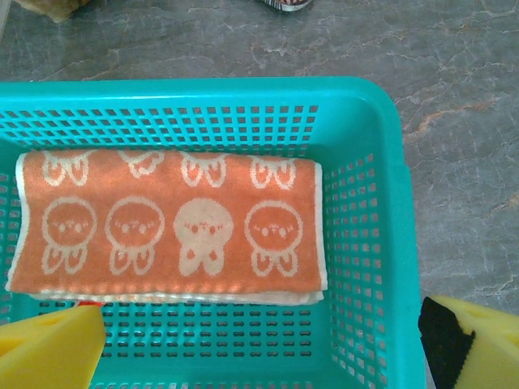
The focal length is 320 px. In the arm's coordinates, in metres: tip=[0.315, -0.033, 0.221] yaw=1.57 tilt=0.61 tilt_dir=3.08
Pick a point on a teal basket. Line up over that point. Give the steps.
Teal basket: pixel (243, 89)
Spot straight below the gripper: (254, 270)
Error right in the image ≈ -0.006 m
Error up in the image ≈ 0.125 m
Image right, in the arm's axes = (cos(yaw), sin(yaw)) = (cos(1.57), sin(1.57)) = (0.001, 1.000)
Image up, in the arm's axes = (-sin(yaw), cos(yaw)) = (-1.000, 0.001)
Move = error right × image right + error up × image up = -0.006 × (0.001, 1.000) + 0.125 × (-1.000, 0.001) = (-0.125, -0.006) m
New position = tip + move = (0.315, -0.033) + (-0.125, -0.006) = (0.190, -0.039) m
Distance to move = √((-0.125)² + (-0.006)²) = 0.125 m
Lined up already (within 0.02 m)? 0.125 ≥ 0.02, so no
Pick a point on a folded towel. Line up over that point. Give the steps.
Folded towel: pixel (171, 224)
Spot straight below the gripper: (254, 270)
Error right in the image ≈ -0.069 m
Error up in the image ≈ 0.039 m
Image right, in the arm's axes = (cos(yaw), sin(yaw)) = (cos(1.57), sin(1.57)) = (0.001, 1.000)
Image up, in the arm's axes = (-sin(yaw), cos(yaw)) = (-1.000, 0.001)
Move = error right × image right + error up × image up = -0.069 × (0.001, 1.000) + 0.039 × (-1.000, 0.001) = (-0.039, -0.069) m
New position = tip + move = (0.315, -0.033) + (-0.039, -0.069) = (0.276, -0.102) m
Distance to move = √((-0.039)² + (-0.069)²) = 0.079 m
Lined up already (within 0.02 m)? 0.079 ≥ 0.02, so no
